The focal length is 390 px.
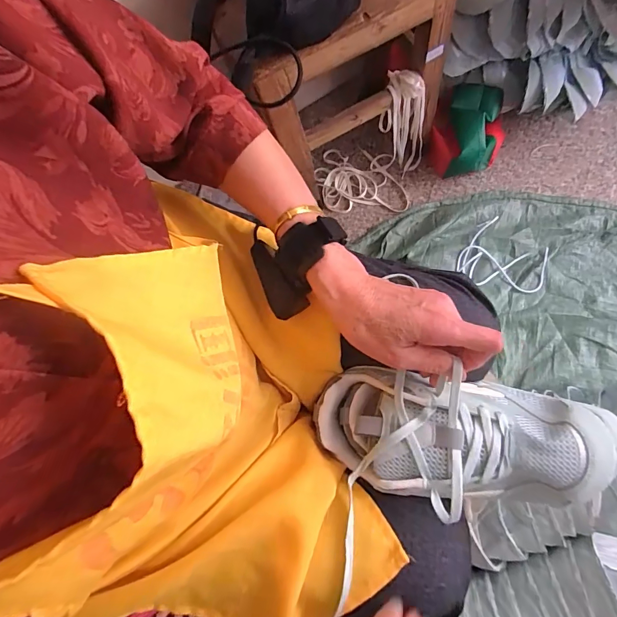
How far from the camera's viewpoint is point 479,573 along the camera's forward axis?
1.974ft

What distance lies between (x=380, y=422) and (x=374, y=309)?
0.364 feet

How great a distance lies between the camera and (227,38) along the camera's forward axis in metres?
0.470

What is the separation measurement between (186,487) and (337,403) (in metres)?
0.148

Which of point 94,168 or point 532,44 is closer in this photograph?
point 94,168

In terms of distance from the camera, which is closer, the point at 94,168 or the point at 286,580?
the point at 94,168

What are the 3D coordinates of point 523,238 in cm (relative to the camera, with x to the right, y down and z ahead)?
(45.9, -14.8, 75.4)

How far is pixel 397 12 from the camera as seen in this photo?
1.493ft

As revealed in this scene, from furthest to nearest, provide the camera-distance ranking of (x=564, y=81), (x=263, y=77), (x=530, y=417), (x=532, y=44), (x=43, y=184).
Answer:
(x=564, y=81) → (x=532, y=44) → (x=263, y=77) → (x=530, y=417) → (x=43, y=184)

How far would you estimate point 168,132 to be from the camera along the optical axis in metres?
0.279

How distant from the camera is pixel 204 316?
28.8cm

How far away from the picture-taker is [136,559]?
33.6cm

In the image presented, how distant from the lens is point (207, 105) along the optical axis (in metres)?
0.287

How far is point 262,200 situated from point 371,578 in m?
0.316

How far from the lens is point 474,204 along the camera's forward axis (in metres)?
0.786

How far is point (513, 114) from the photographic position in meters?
0.825

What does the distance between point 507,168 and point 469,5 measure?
354 mm

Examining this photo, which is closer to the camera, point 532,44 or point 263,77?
point 263,77

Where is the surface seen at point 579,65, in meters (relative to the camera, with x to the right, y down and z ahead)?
(0.540, -0.483, 0.659)

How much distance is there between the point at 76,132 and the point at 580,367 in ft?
2.632

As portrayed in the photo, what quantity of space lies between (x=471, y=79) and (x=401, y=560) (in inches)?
33.33

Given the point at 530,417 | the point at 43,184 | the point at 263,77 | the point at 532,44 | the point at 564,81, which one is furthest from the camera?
the point at 564,81

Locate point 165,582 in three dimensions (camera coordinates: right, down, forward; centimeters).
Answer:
(-10.9, 21.6, 35.3)
